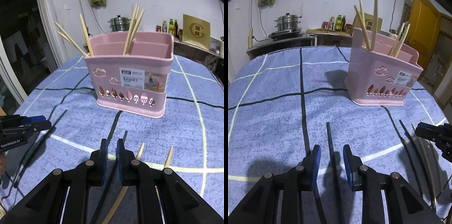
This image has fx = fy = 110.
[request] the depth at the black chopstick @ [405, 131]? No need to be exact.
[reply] ~184 mm
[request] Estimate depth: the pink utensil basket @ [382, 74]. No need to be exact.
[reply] ~165 mm
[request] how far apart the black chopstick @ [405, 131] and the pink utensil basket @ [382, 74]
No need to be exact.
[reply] ~121 mm
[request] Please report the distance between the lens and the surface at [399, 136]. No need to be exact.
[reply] ~173 mm
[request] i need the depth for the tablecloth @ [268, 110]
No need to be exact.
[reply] ~164 mm
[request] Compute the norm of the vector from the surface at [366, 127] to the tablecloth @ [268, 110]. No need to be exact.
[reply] ~178 mm
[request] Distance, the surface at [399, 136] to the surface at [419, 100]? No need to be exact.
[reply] ~204 mm
